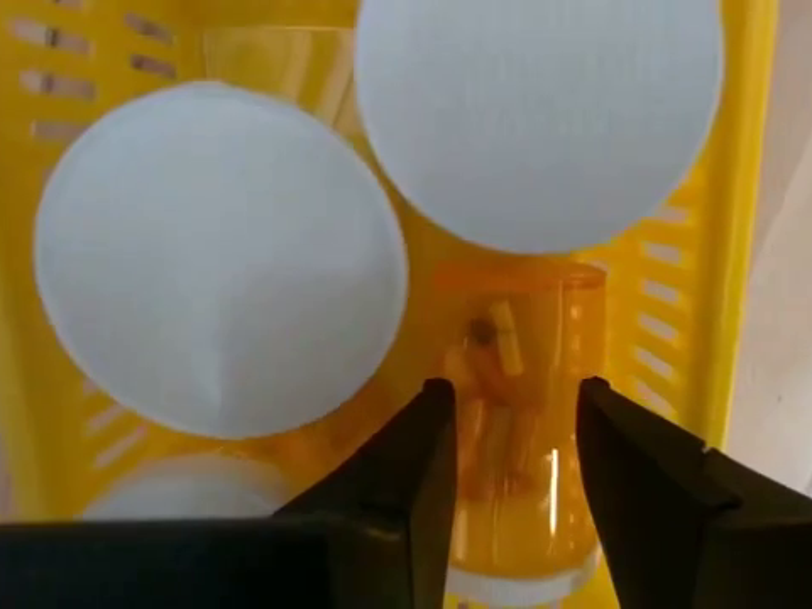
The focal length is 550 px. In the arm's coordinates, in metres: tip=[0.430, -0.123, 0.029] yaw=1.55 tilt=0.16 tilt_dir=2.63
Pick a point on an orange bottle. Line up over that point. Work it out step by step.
Orange bottle: at (516, 362)
Spot straight below the gripper: (524, 400)
Error right in the picture ≈ -0.002 m
Error up in the picture ≈ 0.009 m
Picture right, in the arm's axes = (cos(yaw), sin(yaw)) = (cos(1.55), sin(1.55)) = (0.021, 1.000)
Picture up, in the arm's axes = (-sin(yaw), cos(yaw)) = (-1.000, 0.021)
Move = error right × picture right + error up × picture up = -0.002 × (0.021, 1.000) + 0.009 × (-1.000, 0.021) = (-0.009, -0.002) m
Goal = tip + move = (0.430, -0.123) + (-0.009, -0.002) = (0.421, -0.125) m
Distance to move = √((-0.009)² + (-0.002)²) = 0.009 m
Lined up before moving (within 0.02 m)? 0.009 < 0.02, so yes
